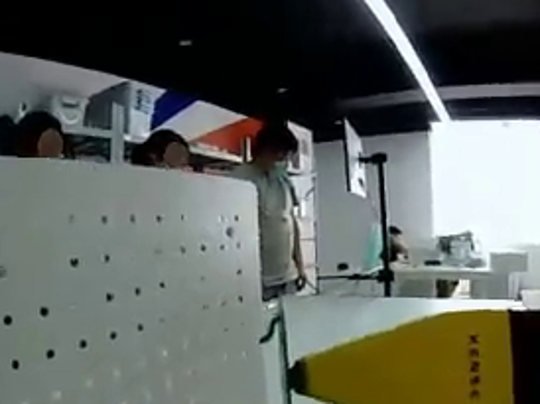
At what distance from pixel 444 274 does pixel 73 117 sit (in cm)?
299.9

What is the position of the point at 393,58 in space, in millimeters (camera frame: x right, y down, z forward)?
(1223, -1564, 4079)

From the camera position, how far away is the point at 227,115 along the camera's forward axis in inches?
189.17

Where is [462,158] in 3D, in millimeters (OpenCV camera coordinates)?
(2512, -684, 5158)

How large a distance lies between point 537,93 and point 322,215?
3.292m

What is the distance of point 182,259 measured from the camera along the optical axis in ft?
1.072

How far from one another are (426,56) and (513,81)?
3.731ft

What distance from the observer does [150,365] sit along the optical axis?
0.282m

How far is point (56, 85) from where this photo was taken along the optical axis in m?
2.774

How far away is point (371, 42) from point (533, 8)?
1.566 meters

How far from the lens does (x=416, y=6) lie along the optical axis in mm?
3229

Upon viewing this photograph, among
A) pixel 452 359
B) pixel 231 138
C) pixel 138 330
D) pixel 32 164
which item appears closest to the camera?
pixel 452 359

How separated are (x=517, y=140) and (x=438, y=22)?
2358mm

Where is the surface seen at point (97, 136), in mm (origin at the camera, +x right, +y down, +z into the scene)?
(-1131, -479, 2595)

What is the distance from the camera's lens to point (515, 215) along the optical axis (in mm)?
4748

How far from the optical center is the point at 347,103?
17.593ft

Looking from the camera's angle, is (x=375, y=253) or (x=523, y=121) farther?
(x=523, y=121)

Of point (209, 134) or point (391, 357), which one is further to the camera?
point (209, 134)

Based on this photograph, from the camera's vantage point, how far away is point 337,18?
339.5 centimetres

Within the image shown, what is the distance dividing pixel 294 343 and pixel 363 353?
112.1cm

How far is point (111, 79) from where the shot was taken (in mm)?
3248

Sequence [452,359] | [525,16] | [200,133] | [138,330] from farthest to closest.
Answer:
[200,133]
[525,16]
[138,330]
[452,359]

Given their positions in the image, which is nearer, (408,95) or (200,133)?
(200,133)
